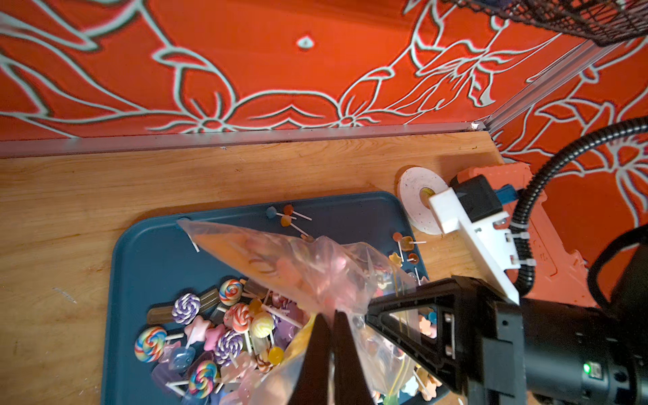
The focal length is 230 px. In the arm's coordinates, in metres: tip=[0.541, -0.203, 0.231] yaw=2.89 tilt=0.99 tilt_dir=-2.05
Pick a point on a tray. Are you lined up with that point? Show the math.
Tray: at (160, 269)
Going straight down, the gripper lands at: (277, 323)
Gap right in the picture ≈ -0.126 m
Gap up in the picture ≈ 0.050 m
Picture right, in the arm's axes = (cos(yaw), sin(yaw)) = (cos(2.89), sin(2.89)) = (-0.969, 0.249)
Picture up, in the arm's axes = (-sin(yaw), cos(yaw)) = (-0.249, -0.969)
Move = gap right × picture right + gap up × picture up = -0.126 × (-0.969, 0.249) + 0.050 × (-0.249, -0.969) = (0.110, -0.080) m
Target = tip + move = (0.541, -0.203) + (0.110, -0.080) = (0.651, -0.283) m
Distance to move = √(0.110² + (-0.080)²) = 0.136 m
Lined up (within 0.02 m)? 0.136 ≥ 0.02, so no
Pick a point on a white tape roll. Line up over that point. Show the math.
White tape roll: at (419, 179)
Going straight down, the gripper lands at: (277, 323)
Gap right in the picture ≈ 0.245 m
Gap up in the picture ≈ 0.222 m
Picture right, in the arm's axes = (cos(yaw), sin(yaw)) = (cos(2.89), sin(2.89)) = (-0.969, 0.249)
Picture up, in the arm's axes = (-sin(yaw), cos(yaw)) = (-0.249, -0.969)
Move = gap right × picture right + gap up × picture up = 0.245 × (-0.969, 0.249) + 0.222 × (-0.249, -0.969) = (-0.293, -0.154) m
Target = tip + move = (0.541, -0.203) + (-0.293, -0.154) = (0.248, -0.357) m
Distance to move = √((-0.293)² + (-0.154)²) = 0.331 m
Lined up to begin with (within 0.02 m)? 0.331 ≥ 0.02, so no
